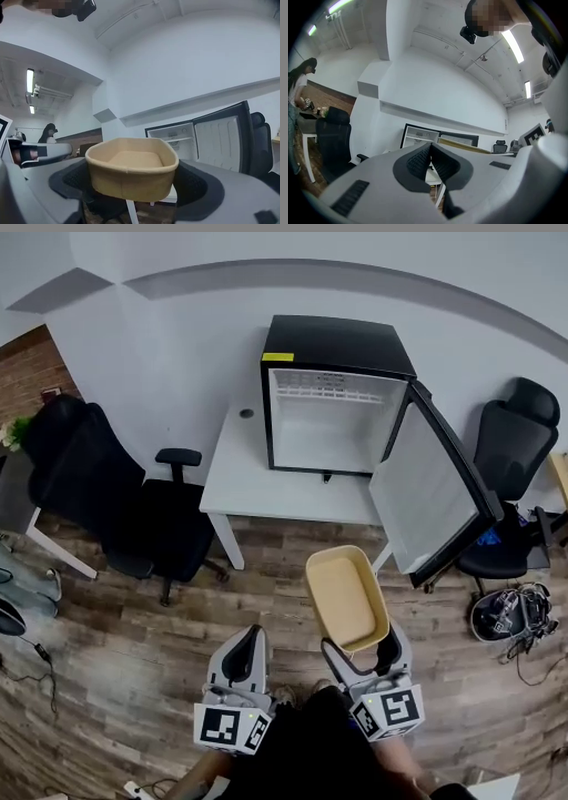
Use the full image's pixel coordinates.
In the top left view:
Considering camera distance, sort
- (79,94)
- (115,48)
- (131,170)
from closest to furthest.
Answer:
1. (131,170)
2. (115,48)
3. (79,94)

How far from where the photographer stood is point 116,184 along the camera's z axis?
54 mm

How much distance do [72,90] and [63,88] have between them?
350 millimetres

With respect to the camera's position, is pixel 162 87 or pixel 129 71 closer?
pixel 162 87

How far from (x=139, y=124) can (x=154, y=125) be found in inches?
9.22

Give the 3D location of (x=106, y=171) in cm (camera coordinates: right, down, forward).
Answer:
(-2.8, 4.9, 5.5)

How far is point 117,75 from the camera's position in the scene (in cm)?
138.4

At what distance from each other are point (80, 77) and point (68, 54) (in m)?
0.377

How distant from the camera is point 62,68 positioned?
2.546ft

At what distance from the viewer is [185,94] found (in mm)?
863

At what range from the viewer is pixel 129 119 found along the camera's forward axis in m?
1.297

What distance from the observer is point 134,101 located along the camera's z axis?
1148 millimetres

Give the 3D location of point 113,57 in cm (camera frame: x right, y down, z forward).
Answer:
(-53.0, -117.0, 155.0)

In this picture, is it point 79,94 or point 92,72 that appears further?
point 79,94

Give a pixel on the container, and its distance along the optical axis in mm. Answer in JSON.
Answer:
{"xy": [131, 174], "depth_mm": 54}

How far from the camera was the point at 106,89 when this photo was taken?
1.193 m

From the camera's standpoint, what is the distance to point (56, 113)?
3.498m

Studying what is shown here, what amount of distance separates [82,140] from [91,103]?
1.107m

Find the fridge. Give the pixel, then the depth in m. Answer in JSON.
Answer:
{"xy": [188, 138], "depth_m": 0.616}
